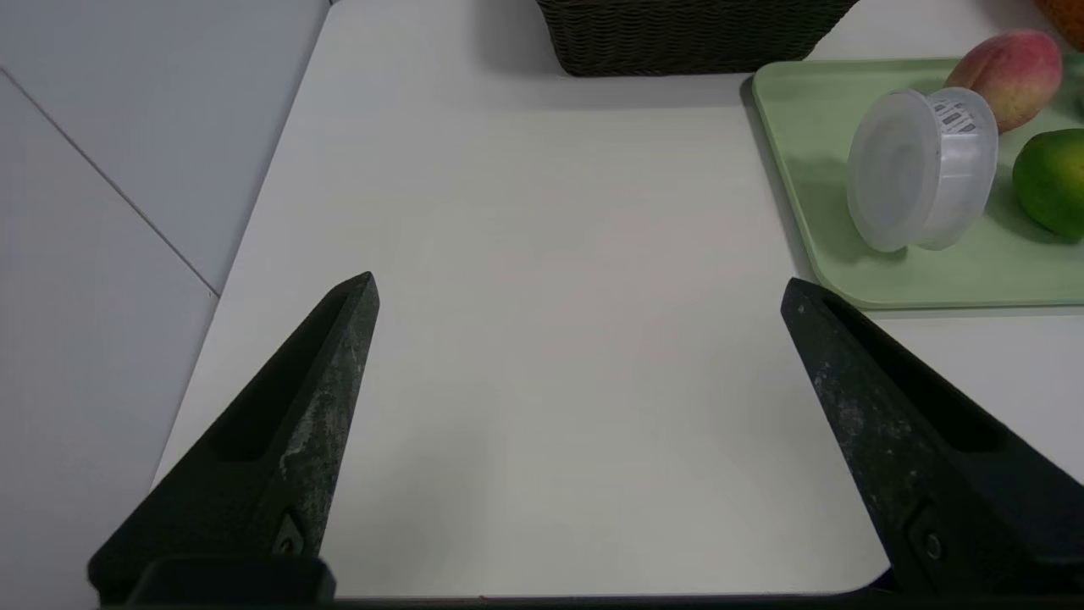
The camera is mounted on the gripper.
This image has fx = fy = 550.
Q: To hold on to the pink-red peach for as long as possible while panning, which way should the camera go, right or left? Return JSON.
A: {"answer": "right"}
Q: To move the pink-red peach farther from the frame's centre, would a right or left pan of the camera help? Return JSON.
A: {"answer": "left"}
